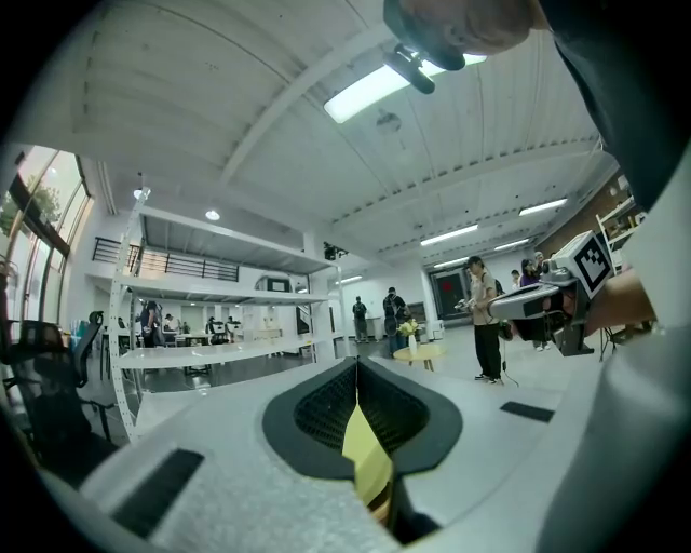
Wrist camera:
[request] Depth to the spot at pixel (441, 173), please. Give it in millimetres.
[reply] around 1892 millimetres
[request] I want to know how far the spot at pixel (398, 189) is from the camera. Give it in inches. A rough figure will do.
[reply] around 87 inches
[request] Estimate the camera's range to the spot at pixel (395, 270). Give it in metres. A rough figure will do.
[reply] around 5.29 metres
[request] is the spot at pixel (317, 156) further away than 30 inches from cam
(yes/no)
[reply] yes
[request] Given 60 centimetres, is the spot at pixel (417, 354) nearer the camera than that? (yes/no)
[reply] no
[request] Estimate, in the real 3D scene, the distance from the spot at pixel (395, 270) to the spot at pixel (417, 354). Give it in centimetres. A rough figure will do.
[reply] around 399 centimetres
